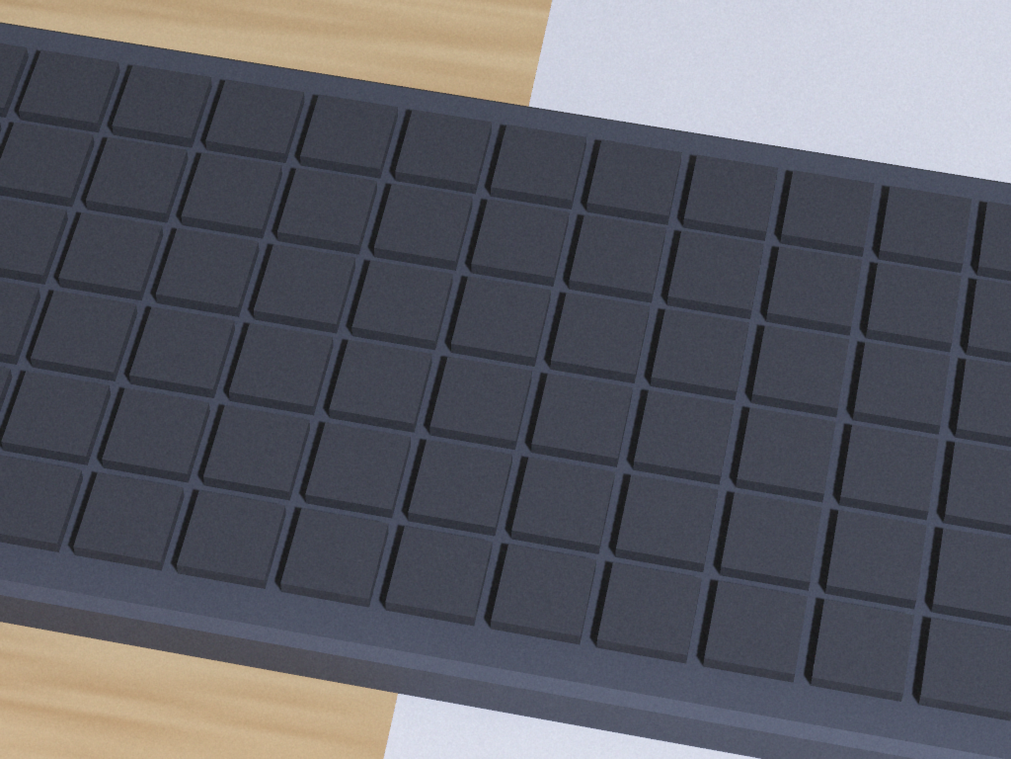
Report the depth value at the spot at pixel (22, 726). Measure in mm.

539 millimeters

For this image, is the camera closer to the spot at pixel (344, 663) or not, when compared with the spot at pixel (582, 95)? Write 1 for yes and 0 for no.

1

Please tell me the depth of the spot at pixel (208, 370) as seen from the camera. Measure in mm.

563 millimeters

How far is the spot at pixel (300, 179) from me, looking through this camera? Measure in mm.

589 millimeters

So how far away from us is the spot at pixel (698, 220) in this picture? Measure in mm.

584 millimeters

